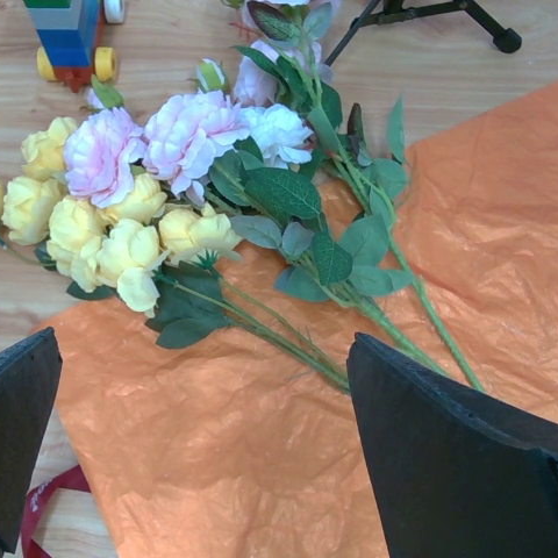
Operator: If the image were displayed upside down on a monitor, which of the dark red ribbon at <70, 481> or the toy block car at <73, 58> would a viewer see further down the screen?
A. the toy block car
B. the dark red ribbon
Robot: A. the toy block car
Operator: Does the part of the orange-yellow paper at <545, 226> lie within pixel columns 0 to width / 2?
A. no
B. yes
Robot: A. no
Operator: Ranked by vertical place in the image, with rank 1 nearest the top edge, which of the dark red ribbon at <70, 481> or the toy block car at <73, 58> has the higher-numbered rank?
A. the dark red ribbon
B. the toy block car
Robot: A. the dark red ribbon
